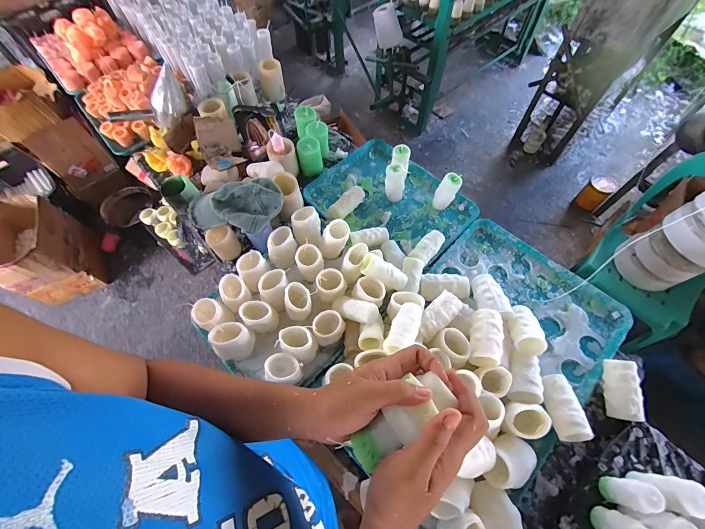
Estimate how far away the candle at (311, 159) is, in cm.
98.8
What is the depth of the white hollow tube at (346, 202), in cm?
93.6
